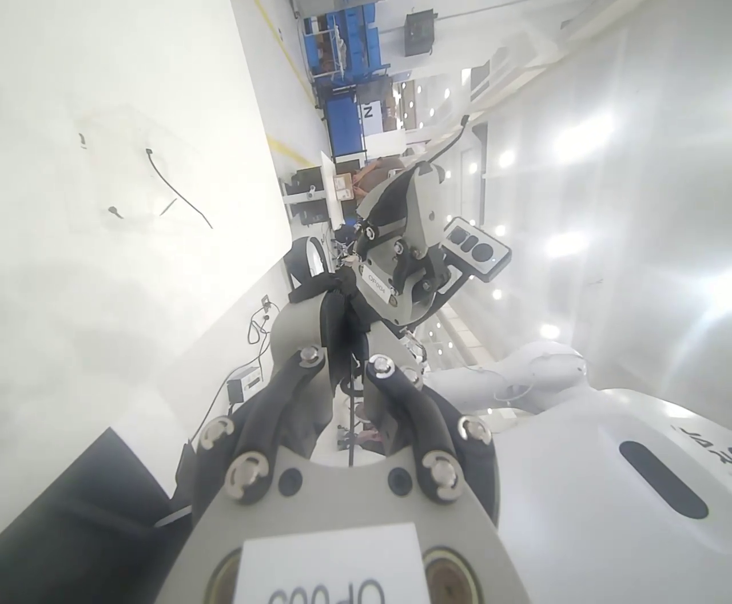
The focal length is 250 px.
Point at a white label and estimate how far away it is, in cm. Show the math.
Location: (372, 565)
Opposite edges: (241, 563), (422, 563)
Size in the image = 422 - 241 = 181 px
Actual size: about 3.3 cm
Distance from the camera = focal length * actual size / size in the image = 250 * 3.3 / 181 = 4.6 cm
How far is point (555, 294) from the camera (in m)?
4.18
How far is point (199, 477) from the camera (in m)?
0.06
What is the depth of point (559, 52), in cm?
365.6
